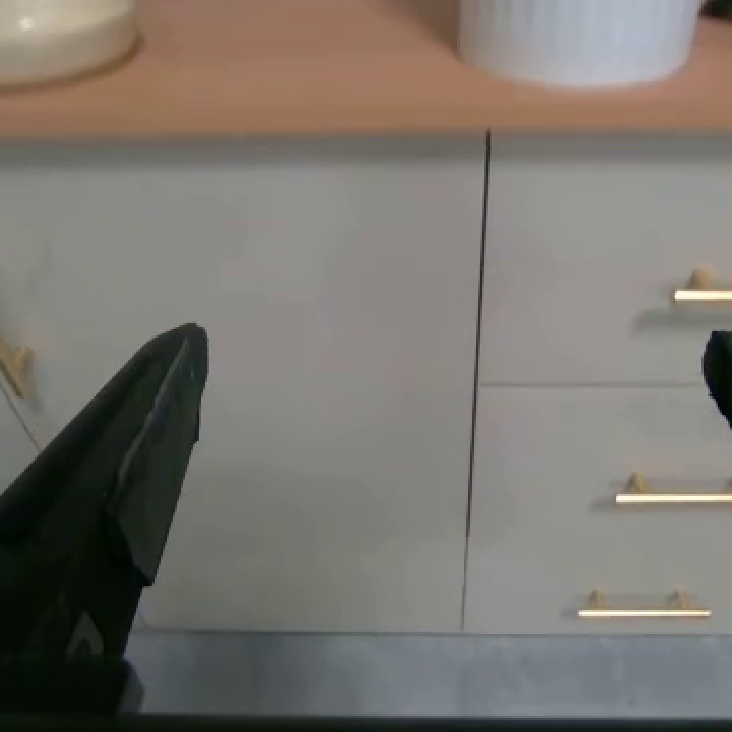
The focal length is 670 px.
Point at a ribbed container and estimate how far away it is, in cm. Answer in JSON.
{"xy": [580, 37], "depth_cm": 35.7}
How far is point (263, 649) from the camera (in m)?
0.91
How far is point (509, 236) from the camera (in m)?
0.44
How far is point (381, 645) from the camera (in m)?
0.92
